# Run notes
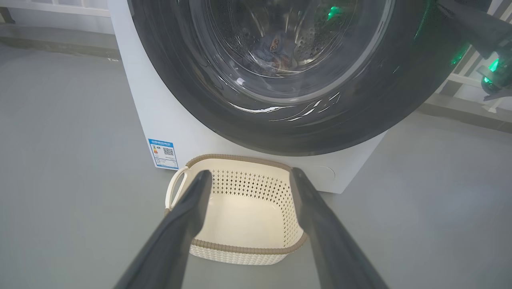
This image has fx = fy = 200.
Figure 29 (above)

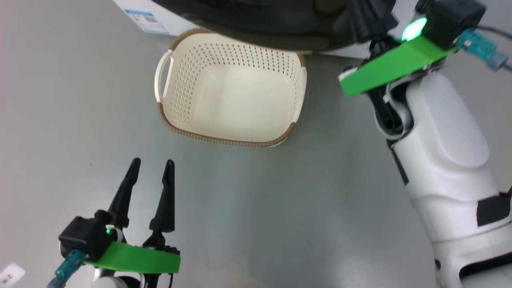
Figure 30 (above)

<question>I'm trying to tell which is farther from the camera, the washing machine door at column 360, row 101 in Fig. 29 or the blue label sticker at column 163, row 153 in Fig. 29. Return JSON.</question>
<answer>{"result": "blue label sticker"}</answer>
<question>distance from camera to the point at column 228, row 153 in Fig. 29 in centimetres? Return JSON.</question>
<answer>{"result_cm": 50.8}</answer>
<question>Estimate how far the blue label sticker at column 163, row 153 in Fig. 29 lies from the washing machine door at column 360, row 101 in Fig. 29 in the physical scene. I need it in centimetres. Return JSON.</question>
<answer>{"result_cm": 48.6}</answer>
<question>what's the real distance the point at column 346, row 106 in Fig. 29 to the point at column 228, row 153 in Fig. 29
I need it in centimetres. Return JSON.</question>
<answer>{"result_cm": 29.7}</answer>
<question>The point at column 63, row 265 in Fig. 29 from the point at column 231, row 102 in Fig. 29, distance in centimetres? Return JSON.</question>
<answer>{"result_cm": 48.2}</answer>
